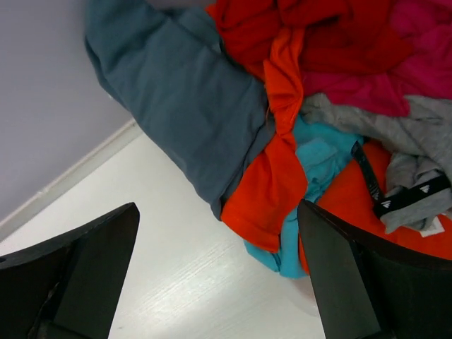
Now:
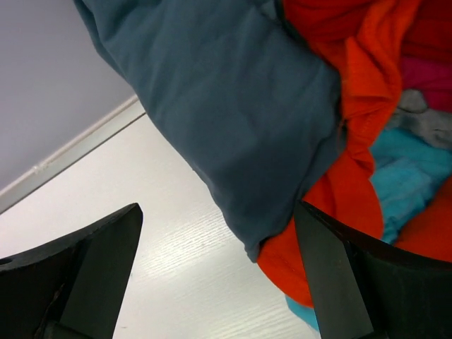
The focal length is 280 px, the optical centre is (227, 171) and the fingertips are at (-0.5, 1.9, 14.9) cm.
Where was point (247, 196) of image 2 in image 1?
[209, 168]
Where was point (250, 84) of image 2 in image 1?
[206, 94]
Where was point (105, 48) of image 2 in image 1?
[106, 79]
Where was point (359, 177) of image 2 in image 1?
[286, 151]
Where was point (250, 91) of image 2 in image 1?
[206, 99]
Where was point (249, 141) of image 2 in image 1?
[208, 131]
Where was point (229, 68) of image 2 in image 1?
[191, 85]
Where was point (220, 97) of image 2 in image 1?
[187, 104]
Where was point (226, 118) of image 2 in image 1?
[191, 117]
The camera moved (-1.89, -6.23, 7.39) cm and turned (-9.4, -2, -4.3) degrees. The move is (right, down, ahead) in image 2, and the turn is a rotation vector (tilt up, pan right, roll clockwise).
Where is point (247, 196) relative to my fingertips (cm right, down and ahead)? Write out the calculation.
In image 1: (209, 168)
Lens distortion: small
Corrected for the turn = (209, 168) rotated by (9.4, 2, 4.3) degrees = (221, 121)
Disparity in y = 121 - 196 = -75 px
Pixels from centre = 121 - 171 = -50 px
Depth = (focal length * move down - pixels from centre * move ahead) / disparity = (280 * (-6.23) - (-50) * 7.39) / (-75) = (-1744.4 - (-369.5)) / (-75) = -1374.9 / (-75) = 18.3 cm
Right of the camera = (x - centre x) * depth / focal length = (247 - 227) * 18.3 / 280 = 1.3 cm
Down from the camera = (y - centre y) * depth / focal length = (196 - 171) * 18.3 / 280 = 1.6 cm
From the fingertips = (right, down, depth) - fingertips = (1.3, 1.6, 18.3) - (-0.5, 1.9, 14.9) = (1.8, -0.3, 3.4) cm
Would the fingertips close on that exact spot? no
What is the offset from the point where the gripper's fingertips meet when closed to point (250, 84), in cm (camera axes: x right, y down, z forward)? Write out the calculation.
In image 1: (206, 94)
Lens distortion: small
Corrected for the turn = (206, 94) rotated by (9.4, 2, 4.3) degrees = (223, 41)
Disparity in y = 41 - 84 = -43 px
Pixels from centre = 41 - 171 = -130 px
Depth = (focal length * move down - pixels from centre * move ahead) / disparity = (280 * (-6.23) - (-130) * 7.39) / (-43) = (-1744.4 - (-960.7)) / (-43) = -783.7 / (-43) = 18.2 cm
Right of the camera = (x - centre x) * depth / focal length = (250 - 227) * 18.2 / 280 = 1.5 cm
Down from the camera = (y - centre y) * depth / focal length = (84 - 171) * 18.2 / 280 = -5.7 cm
From the fingertips = (right, down, depth) - fingertips = (1.5, -5.7, 18.2) - (-0.5, 1.9, 14.9) = (2.0, -7.6, 3.3) cm
Would the fingertips close on that exact spot? no
